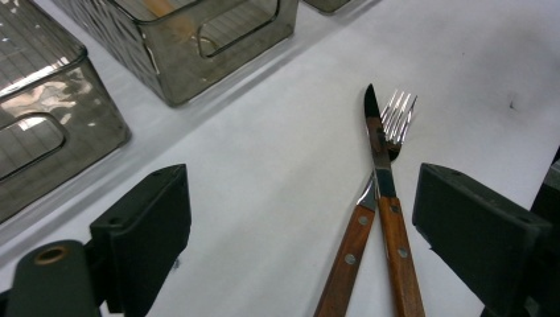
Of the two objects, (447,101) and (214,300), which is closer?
(214,300)

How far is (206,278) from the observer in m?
0.169

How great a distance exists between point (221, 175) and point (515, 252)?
17.0 cm

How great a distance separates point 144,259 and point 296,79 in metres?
0.217

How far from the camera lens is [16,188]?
0.542 ft

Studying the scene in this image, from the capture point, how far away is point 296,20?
303 millimetres

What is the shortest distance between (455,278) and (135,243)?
19.1 cm

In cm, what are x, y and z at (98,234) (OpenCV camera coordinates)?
(-3.9, 1.6, 6.1)

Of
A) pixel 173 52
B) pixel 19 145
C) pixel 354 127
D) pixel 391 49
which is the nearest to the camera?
pixel 19 145

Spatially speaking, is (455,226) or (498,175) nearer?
(455,226)

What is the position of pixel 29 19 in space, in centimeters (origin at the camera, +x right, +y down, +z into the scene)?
(-19.3, -10.8, 22.0)

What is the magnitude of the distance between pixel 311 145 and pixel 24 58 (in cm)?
25.4

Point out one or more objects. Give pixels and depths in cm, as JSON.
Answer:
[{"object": "fork", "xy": [398, 112], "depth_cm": 24.5}, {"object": "knife", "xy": [378, 141], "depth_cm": 22.0}]

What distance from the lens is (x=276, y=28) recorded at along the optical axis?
0.260 metres

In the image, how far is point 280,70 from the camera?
0.262 meters

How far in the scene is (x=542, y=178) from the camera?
0.221m

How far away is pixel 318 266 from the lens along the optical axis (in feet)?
0.581

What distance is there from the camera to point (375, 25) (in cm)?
30.7
